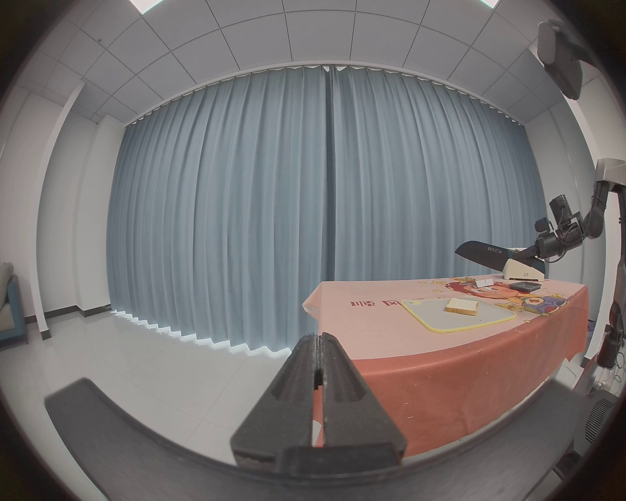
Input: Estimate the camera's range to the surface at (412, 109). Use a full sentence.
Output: The camera is separated from the surface at (412, 109) by 123.2 cm.
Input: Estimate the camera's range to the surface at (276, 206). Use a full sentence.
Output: The camera is separated from the surface at (276, 206) by 127.7 cm.
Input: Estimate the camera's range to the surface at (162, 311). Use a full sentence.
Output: The camera is separated from the surface at (162, 311) by 136.1 cm.
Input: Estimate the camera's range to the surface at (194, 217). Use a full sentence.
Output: The camera is separated from the surface at (194, 217) by 132.2 cm.
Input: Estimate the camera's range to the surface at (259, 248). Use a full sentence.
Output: The camera is separated from the surface at (259, 248) by 132.7 cm.
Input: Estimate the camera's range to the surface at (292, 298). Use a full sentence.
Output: The camera is separated from the surface at (292, 298) by 126.8 cm.
